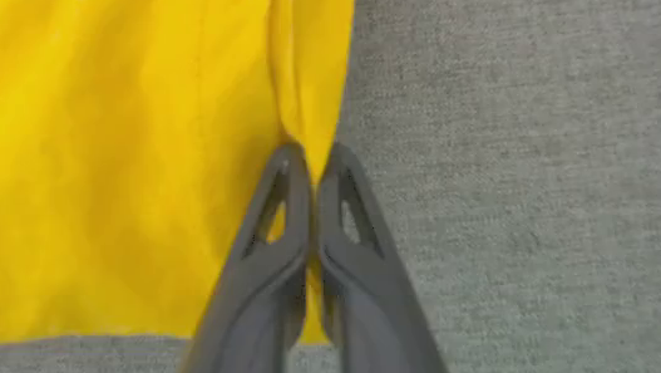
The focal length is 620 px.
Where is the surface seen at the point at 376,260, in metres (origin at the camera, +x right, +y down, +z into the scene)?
(0.006, 0.009, 0.079)

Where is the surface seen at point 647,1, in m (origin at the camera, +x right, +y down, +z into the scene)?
(0.074, -0.043, 0.141)

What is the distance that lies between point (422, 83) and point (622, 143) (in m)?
0.05

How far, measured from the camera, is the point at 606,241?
0.14 meters

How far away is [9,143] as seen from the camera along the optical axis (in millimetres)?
132

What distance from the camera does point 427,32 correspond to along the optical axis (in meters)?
0.14

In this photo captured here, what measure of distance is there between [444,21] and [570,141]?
3.9 cm

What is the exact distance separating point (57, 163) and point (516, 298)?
0.336 ft

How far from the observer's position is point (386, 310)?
7.2 cm

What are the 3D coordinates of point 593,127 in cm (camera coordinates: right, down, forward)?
(5.9, -1.3, 14.0)

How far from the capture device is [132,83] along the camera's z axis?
0.13 m

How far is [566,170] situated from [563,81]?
0.067ft

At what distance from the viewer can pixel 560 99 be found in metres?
0.14

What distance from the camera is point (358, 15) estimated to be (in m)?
0.15

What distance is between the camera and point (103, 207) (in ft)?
0.42

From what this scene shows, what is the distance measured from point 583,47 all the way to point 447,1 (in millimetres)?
33

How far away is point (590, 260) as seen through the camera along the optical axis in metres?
0.14

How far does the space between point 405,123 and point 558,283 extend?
48 mm
